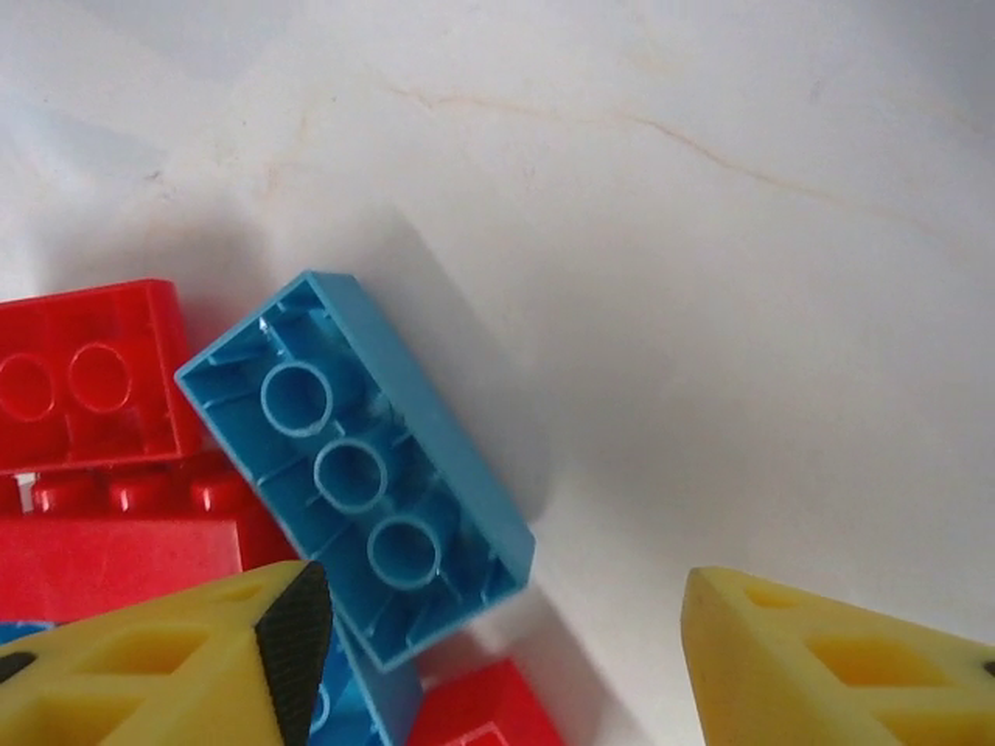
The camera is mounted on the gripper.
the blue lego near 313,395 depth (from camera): 10.8 centimeters
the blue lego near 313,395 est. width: 3.5 centimeters
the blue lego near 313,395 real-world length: 6.3 centimeters
